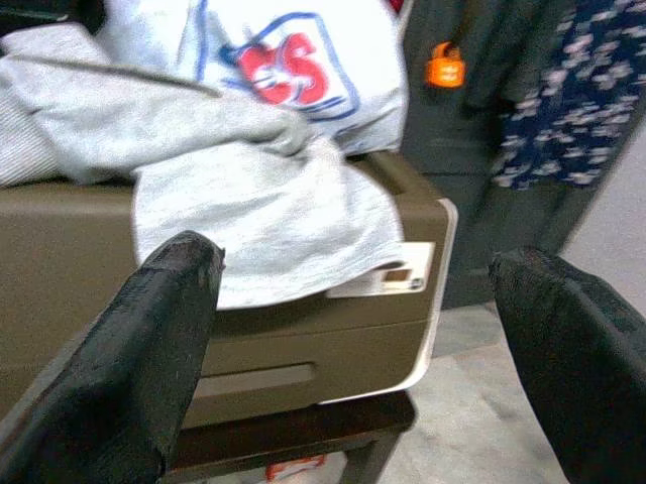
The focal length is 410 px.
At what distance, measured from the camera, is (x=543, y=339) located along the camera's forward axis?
8.0cm

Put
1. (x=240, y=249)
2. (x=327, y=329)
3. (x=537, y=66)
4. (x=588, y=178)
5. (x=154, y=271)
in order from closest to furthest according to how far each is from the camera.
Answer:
1. (x=154, y=271)
2. (x=240, y=249)
3. (x=327, y=329)
4. (x=537, y=66)
5. (x=588, y=178)

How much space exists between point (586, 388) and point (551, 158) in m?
1.131

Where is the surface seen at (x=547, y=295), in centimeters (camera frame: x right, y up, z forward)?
(4.3, -1.1, 7.9)

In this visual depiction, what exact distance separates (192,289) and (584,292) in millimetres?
71

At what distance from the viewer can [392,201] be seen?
0.372 m

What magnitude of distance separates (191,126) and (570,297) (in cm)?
29.3

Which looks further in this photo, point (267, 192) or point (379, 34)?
point (379, 34)

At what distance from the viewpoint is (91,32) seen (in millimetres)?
357

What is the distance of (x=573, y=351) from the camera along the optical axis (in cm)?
7.1

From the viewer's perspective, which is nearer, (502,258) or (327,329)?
(502,258)

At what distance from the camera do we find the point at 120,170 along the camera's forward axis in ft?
0.926

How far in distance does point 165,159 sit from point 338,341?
206mm

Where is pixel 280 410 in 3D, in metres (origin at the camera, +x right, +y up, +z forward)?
(-0.039, -0.159, 0.386)

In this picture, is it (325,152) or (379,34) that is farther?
(379,34)

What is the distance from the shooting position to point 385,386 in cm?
42.3

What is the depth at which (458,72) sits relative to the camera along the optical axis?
0.809 m

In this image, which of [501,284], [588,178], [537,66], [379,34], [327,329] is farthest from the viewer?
[588,178]

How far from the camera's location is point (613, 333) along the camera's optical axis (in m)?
0.064

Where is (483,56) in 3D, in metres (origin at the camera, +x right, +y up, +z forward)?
(0.333, 0.377, 0.841)

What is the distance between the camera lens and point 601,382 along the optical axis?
66 mm

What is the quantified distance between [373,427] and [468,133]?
0.723 m

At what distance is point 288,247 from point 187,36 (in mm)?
208
